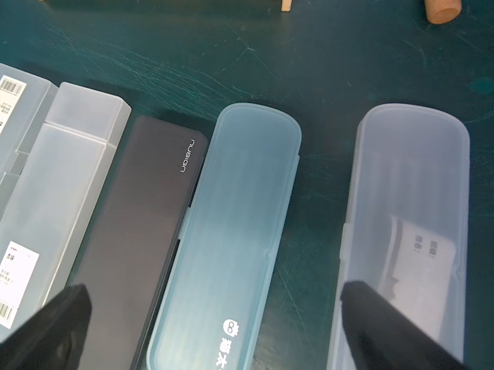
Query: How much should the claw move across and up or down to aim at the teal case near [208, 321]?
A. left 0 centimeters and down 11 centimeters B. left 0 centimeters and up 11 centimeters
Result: A
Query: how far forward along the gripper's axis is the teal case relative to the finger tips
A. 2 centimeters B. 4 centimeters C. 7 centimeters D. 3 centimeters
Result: C
